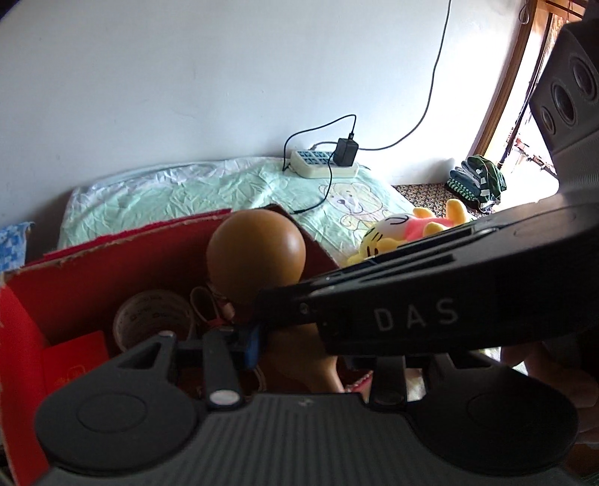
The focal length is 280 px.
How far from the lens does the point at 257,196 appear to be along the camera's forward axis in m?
0.507

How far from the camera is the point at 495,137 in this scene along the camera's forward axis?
116.5 centimetres

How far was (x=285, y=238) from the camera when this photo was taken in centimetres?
13.3

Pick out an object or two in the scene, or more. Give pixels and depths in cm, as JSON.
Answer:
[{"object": "tape roll", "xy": [154, 318], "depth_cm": 25.2}, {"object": "gourd", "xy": [257, 252], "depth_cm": 12.8}]

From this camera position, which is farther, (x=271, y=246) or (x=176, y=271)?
(x=176, y=271)

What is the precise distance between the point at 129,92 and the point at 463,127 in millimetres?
1249

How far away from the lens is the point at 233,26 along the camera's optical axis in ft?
1.286

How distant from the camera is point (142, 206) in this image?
41.1 centimetres

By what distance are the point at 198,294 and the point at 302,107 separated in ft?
1.732

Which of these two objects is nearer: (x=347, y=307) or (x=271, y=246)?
(x=347, y=307)

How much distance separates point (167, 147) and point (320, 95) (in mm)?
378

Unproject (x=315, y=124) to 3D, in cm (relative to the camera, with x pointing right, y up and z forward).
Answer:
(1.7, 31.8, 66.2)

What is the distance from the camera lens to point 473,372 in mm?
63

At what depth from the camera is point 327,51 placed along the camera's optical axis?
0.529 m

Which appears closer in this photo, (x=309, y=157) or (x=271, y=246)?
(x=271, y=246)

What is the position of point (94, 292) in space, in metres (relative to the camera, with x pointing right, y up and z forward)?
(-0.191, -0.039, 0.192)

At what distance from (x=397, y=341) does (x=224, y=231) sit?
0.328ft

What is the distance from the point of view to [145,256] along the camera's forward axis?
0.211 meters
